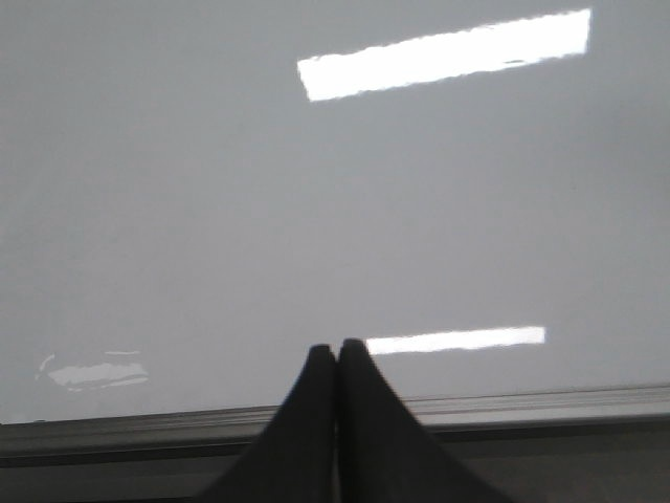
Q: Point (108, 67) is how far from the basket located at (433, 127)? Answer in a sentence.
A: No basket in view, so I can't say.
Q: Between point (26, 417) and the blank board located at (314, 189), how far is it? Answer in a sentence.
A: It's about 25.3 cm.
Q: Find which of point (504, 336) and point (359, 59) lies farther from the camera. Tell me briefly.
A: Farther: point (359, 59)
